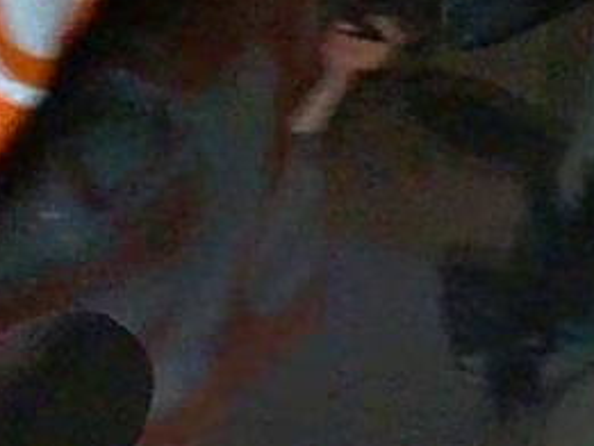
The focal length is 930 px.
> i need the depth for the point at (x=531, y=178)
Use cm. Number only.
25.1
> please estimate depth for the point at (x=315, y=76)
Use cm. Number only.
27.8
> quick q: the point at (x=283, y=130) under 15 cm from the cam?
no
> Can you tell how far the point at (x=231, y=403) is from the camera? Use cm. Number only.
23.3
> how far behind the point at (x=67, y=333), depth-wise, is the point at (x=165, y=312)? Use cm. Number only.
16.2
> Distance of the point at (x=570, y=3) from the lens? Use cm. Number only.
18.9
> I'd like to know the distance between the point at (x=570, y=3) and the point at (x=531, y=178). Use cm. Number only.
7.0
